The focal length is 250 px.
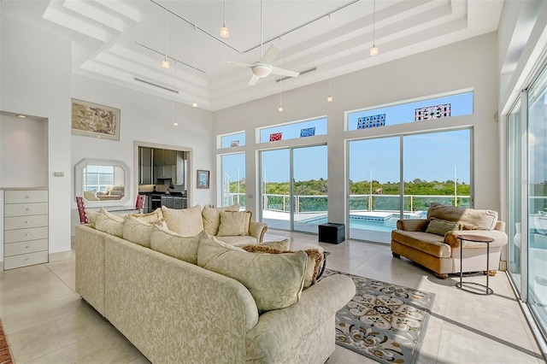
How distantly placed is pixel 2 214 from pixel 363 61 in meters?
6.71

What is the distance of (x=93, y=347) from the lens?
2.02 meters

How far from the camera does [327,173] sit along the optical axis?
236 inches

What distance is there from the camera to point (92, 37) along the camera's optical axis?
4324mm

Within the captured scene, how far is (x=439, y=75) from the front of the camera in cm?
455

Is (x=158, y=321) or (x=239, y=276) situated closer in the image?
(x=239, y=276)

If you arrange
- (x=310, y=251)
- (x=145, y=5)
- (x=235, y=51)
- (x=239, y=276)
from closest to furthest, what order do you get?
(x=239, y=276)
(x=310, y=251)
(x=145, y=5)
(x=235, y=51)

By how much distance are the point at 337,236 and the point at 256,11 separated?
4.47 metres

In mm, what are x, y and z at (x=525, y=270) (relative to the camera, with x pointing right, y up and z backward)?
(2685, -944, -2674)

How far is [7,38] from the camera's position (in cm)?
385

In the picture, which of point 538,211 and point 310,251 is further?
point 538,211

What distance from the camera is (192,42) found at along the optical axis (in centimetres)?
520

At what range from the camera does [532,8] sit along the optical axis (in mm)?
2436

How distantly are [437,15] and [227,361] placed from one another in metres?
5.39

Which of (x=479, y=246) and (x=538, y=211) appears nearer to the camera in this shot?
(x=538, y=211)

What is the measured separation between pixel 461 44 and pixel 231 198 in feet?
22.5

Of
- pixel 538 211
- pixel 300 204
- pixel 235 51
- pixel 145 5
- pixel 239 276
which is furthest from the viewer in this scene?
pixel 300 204

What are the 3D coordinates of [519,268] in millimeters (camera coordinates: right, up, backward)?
(3056, -1079, -3117)

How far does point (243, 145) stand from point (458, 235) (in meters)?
5.76

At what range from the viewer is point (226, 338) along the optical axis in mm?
1223

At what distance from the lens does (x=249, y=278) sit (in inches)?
50.7

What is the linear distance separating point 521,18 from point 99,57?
7018 mm

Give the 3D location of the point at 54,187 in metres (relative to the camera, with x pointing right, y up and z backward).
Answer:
(-3.74, -0.09, -4.28)
